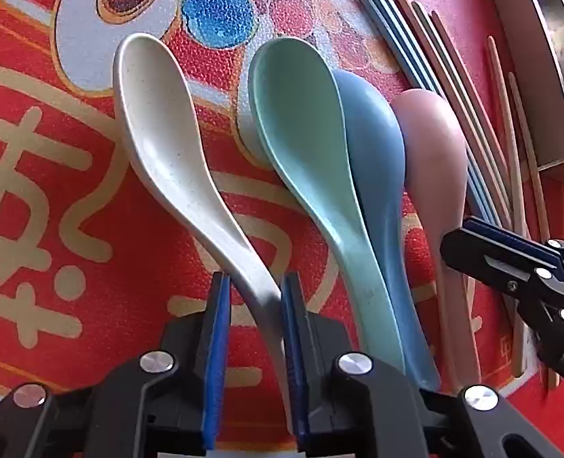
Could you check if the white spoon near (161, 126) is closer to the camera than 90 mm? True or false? false
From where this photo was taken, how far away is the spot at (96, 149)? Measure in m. ~0.130 m
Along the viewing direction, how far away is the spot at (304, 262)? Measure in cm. ~16.0 cm
